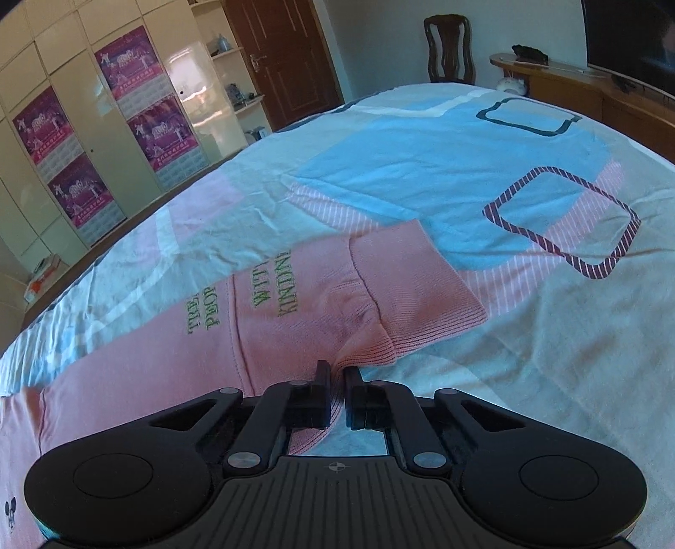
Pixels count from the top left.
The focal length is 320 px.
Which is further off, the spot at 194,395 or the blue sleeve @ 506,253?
I can't spot any blue sleeve.
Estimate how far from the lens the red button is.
This photo doesn't show any red button.
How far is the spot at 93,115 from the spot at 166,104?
~22.1 in
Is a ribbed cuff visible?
yes
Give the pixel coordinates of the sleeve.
320,305
